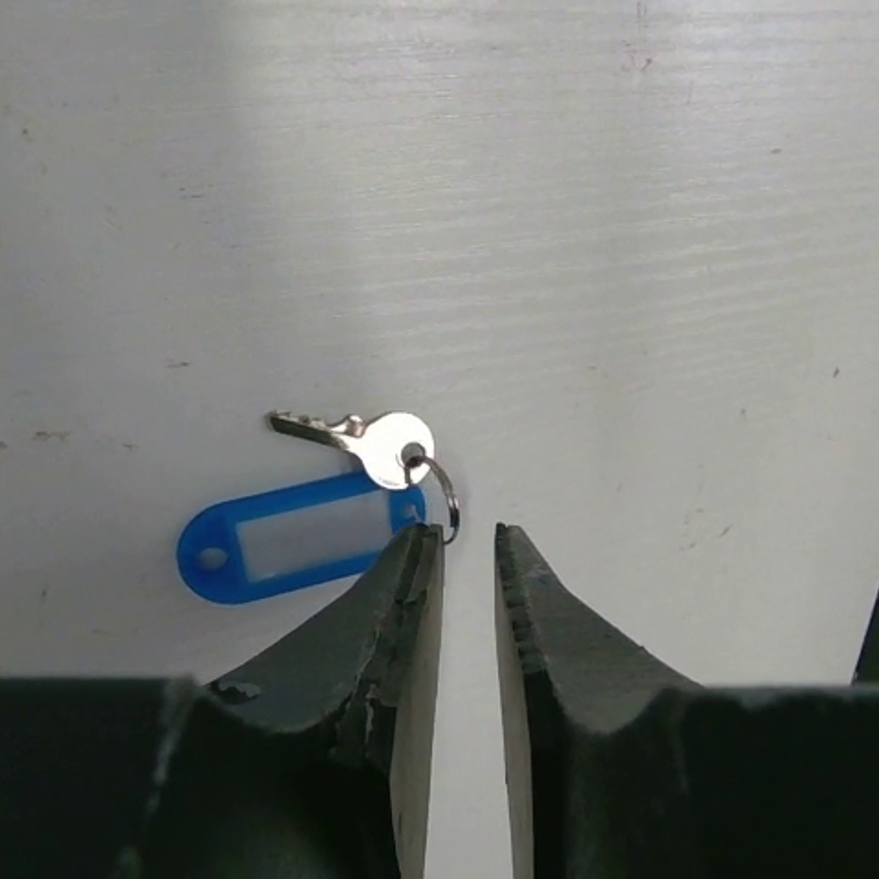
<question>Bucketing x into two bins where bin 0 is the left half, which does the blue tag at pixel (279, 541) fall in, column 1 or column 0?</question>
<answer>Column 0.</answer>
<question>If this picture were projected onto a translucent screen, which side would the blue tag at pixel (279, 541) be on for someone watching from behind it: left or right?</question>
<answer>Right.</answer>
